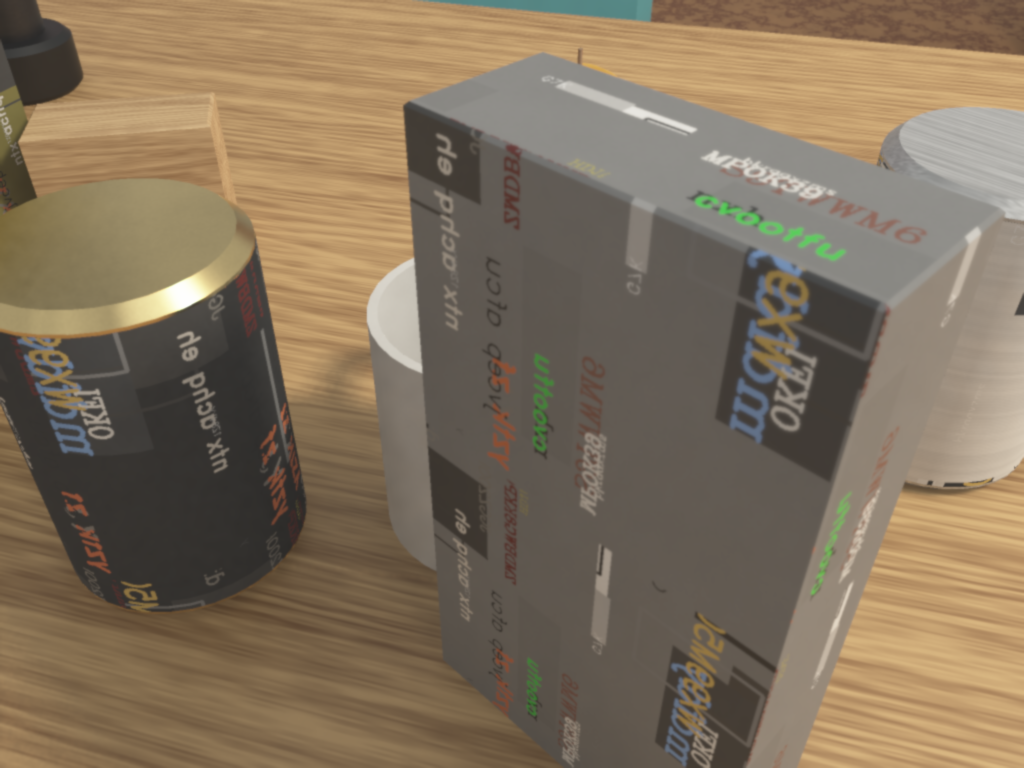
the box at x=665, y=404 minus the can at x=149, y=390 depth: -0.076 m.
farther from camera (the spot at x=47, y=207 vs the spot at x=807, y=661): The spot at x=47, y=207.
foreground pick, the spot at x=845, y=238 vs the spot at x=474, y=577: The spot at x=845, y=238.
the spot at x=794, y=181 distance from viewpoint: 0.141 m.
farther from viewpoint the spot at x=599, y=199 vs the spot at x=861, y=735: The spot at x=861, y=735.
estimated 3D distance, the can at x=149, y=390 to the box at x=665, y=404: 0.136 m.
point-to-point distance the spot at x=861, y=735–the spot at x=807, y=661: 0.091 m.
